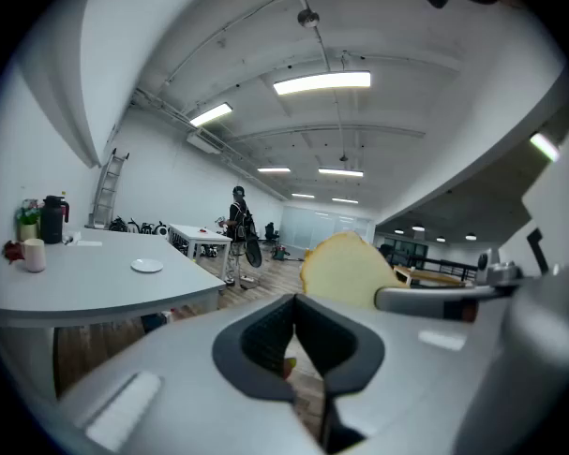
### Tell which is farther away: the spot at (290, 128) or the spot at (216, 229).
The spot at (216, 229).

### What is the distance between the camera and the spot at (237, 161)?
14.3 feet.

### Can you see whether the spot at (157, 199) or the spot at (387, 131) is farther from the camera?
The spot at (157, 199).

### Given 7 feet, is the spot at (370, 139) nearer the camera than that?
No.

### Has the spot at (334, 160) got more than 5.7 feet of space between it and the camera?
Yes.

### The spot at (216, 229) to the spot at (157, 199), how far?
6.6 feet.

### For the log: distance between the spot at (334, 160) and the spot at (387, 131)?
7.3 feet.

